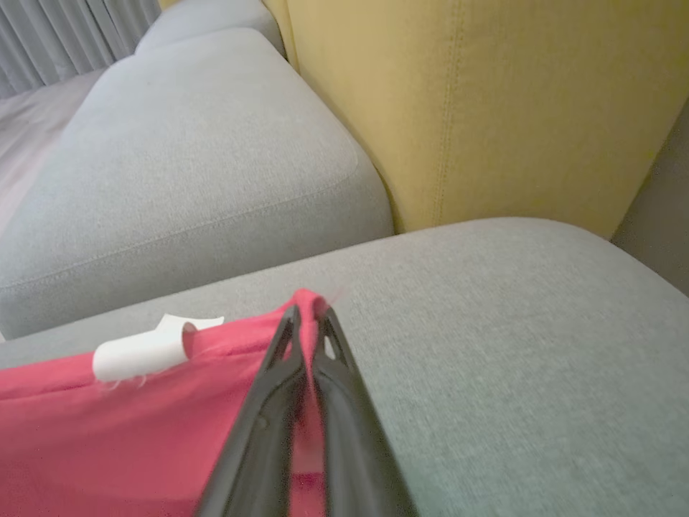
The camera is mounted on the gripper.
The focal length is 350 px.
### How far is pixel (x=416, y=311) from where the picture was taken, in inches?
9.7in

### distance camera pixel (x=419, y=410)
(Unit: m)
0.191m

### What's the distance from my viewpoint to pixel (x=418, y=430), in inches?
7.2in

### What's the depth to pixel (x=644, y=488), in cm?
15.9cm

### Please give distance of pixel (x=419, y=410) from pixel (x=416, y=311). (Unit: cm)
7.3cm

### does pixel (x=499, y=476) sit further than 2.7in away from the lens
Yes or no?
Yes

